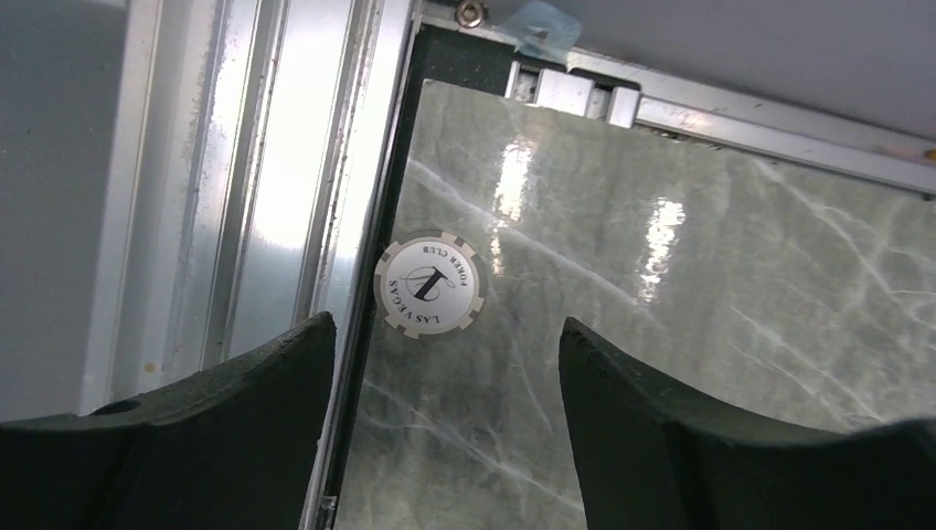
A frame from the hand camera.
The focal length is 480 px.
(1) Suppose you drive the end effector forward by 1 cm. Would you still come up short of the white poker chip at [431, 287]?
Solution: Yep
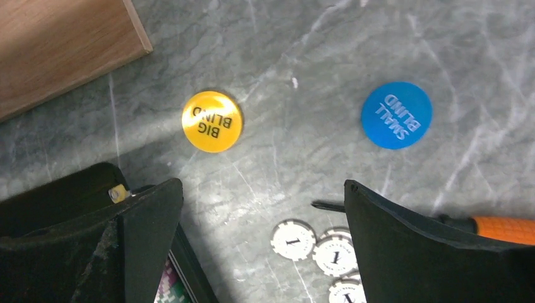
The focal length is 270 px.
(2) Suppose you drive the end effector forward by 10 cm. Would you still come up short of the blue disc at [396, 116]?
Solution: Nope
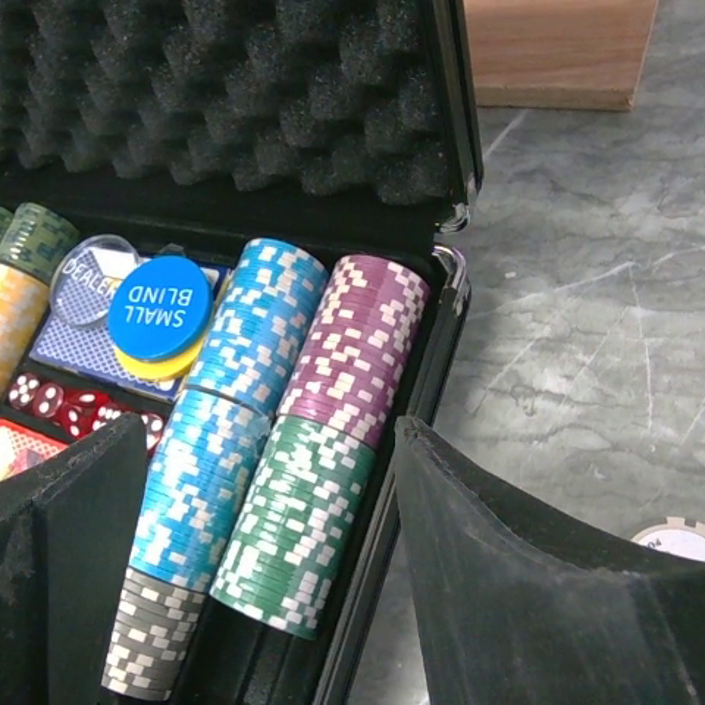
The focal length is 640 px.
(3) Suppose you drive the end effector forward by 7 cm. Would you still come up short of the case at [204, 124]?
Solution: Yep
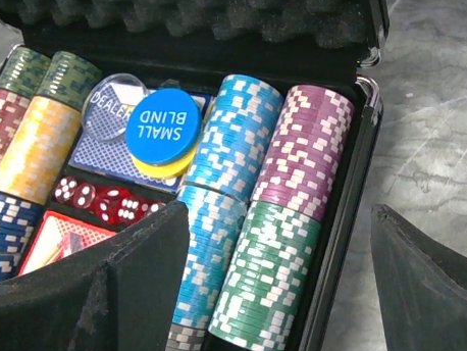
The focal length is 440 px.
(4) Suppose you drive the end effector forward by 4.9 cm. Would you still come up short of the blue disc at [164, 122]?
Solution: Yep
